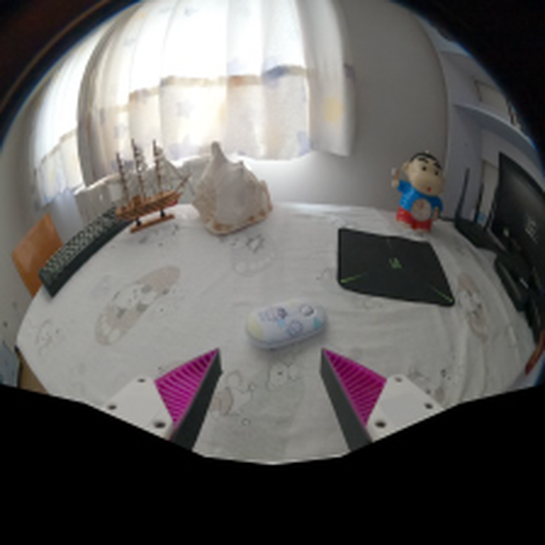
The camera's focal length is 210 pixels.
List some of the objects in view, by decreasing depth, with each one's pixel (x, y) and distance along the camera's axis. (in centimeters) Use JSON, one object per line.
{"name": "wooden model ship", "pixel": [147, 198], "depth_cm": 45.4}
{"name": "cartoon boy figurine", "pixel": [419, 203], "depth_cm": 44.2}
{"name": "white conch shell", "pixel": [229, 198], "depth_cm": 41.9}
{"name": "black mouse pad", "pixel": [368, 263], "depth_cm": 37.3}

